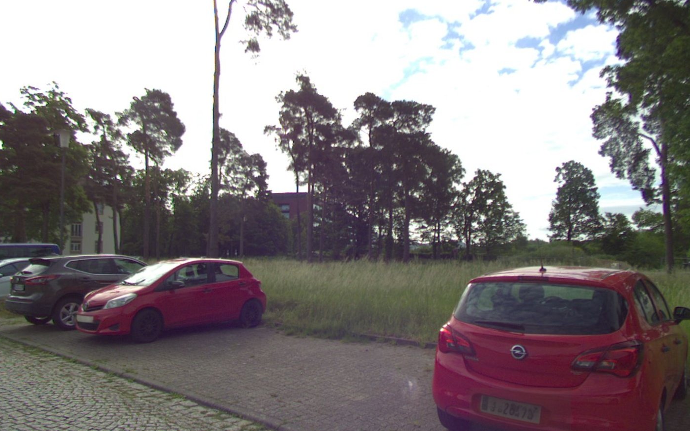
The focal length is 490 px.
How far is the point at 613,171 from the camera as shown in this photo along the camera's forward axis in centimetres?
4370

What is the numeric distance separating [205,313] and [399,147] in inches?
1786

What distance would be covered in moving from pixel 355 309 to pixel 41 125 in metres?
37.9

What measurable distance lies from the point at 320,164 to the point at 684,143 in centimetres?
3142

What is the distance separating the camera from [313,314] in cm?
1055

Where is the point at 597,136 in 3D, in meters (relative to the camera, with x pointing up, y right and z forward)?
(6.68, 22.07, 45.21)

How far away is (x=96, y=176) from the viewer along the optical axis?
7312cm

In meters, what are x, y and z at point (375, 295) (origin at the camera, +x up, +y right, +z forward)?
(-1.62, 0.62, 10.23)

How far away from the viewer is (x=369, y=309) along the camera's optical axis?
395 inches

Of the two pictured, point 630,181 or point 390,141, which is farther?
point 390,141

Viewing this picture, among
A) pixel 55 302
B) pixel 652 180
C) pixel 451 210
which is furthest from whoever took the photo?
pixel 451 210

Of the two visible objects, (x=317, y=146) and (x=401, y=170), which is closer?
(x=317, y=146)

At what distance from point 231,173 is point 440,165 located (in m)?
38.4

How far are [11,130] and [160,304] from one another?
123 ft

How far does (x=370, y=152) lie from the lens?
58351mm

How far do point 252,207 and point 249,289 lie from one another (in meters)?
65.0

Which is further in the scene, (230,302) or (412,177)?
(412,177)

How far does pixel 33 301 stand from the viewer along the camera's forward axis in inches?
371

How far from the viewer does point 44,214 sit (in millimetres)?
49366

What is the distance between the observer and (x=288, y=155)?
53.2 m

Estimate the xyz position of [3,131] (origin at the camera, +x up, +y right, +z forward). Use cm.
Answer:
(634, -2656, 3652)

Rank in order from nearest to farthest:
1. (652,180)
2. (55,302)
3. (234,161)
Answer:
(55,302) → (652,180) → (234,161)

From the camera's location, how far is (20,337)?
9.57 metres
